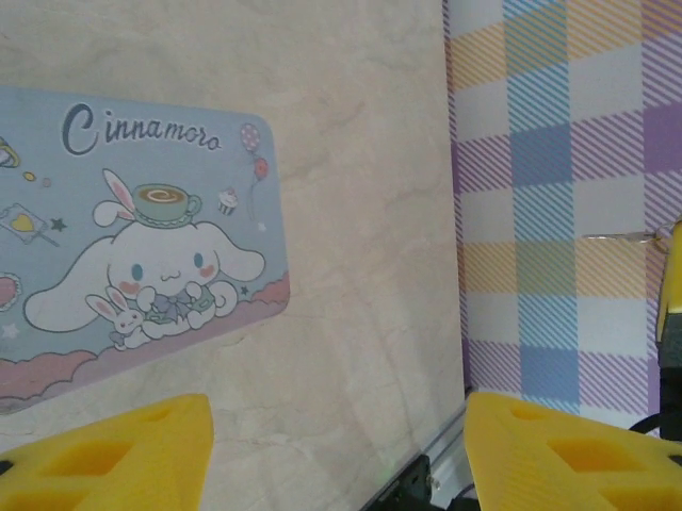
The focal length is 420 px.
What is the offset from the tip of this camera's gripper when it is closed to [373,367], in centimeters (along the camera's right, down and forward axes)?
(4.5, 9.6, 40.2)

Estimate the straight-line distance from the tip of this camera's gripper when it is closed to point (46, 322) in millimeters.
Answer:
147

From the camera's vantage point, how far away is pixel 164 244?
0.215 m

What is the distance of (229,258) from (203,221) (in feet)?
0.089

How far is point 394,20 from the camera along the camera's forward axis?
1.774 feet

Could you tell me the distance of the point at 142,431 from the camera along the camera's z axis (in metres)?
0.072

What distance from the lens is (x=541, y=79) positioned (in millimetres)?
636

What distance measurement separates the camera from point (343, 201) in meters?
0.453

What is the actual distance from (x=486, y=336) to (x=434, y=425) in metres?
0.202

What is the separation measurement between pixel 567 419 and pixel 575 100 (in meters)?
0.674

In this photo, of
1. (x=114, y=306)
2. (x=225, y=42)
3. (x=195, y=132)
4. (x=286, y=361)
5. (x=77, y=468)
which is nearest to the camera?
(x=77, y=468)

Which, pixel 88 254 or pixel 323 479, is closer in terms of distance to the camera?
pixel 88 254

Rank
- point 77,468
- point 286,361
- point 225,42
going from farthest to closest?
1. point 286,361
2. point 225,42
3. point 77,468

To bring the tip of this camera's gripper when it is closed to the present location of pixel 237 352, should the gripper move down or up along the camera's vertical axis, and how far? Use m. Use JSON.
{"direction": "down", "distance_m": 0.043}

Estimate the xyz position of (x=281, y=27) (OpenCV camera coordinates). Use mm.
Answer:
(-49, -212, 383)

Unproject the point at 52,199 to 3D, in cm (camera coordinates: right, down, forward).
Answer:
(-11.9, -2.4, 17.5)

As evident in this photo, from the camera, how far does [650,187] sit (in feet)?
1.873

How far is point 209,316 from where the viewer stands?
236 millimetres

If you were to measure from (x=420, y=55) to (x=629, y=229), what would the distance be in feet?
1.273

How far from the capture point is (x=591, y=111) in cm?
60.1

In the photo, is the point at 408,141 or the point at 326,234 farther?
the point at 408,141

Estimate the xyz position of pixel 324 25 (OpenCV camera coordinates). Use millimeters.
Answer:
(-11, -240, 430)

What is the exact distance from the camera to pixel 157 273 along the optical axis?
21.2cm

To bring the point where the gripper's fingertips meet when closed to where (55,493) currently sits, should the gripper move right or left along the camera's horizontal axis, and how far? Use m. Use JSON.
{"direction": "left", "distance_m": 0.040}

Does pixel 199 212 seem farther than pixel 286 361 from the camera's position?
No

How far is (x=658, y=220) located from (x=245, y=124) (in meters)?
0.591

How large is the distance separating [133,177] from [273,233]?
94 mm
